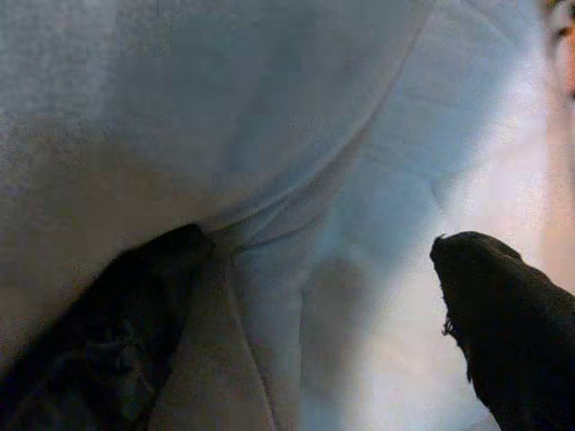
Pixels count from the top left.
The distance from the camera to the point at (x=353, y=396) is 141 millimeters.
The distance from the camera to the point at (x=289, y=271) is 119 millimeters.
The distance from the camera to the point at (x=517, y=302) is 68 millimeters.
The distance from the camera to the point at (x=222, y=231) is 106 millimeters.
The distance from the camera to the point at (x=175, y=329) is 75 millimeters.
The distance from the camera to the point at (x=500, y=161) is 170 millimeters.
